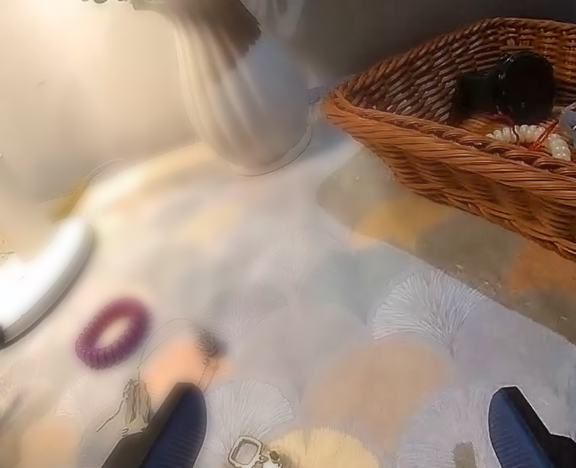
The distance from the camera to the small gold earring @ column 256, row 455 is 166 mm.
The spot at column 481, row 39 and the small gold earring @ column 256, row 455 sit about 311 mm from each other.
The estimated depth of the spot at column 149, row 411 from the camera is 208 mm.
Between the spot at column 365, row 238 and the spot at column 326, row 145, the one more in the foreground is the spot at column 365, row 238.
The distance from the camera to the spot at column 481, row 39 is 293 mm.
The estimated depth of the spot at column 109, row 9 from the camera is 394 mm.
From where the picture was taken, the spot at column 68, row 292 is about 344 mm away.
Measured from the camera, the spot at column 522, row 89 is 233 mm away.
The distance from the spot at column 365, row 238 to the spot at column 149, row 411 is 148 mm.
